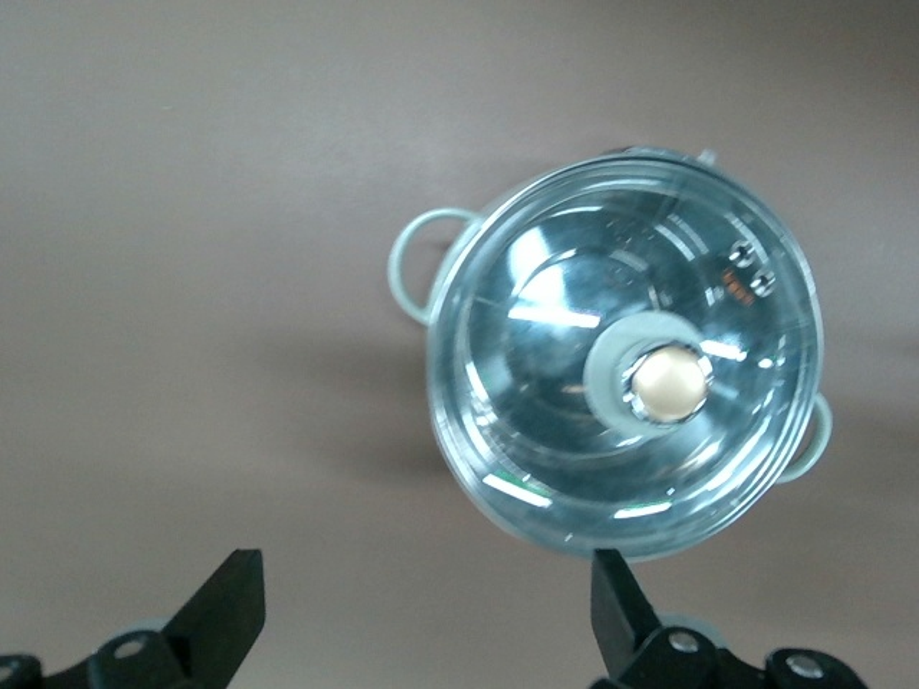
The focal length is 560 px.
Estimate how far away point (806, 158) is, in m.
0.456
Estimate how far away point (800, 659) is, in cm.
9.7
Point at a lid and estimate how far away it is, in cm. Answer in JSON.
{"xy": [626, 340], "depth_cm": 28.8}
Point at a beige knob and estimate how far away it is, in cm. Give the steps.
Pixel: (671, 376)
Endpoints: (639, 401), (704, 366)
Apparent size = sqrt((704 - 639)^2 + (401 - 366)^2) = 74 px
Actual size: about 3.7 cm
Distance = focal length * actual size / apparent size = 560 * 3.7 / 74 = 28.0 cm
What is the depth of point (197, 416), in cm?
46.0
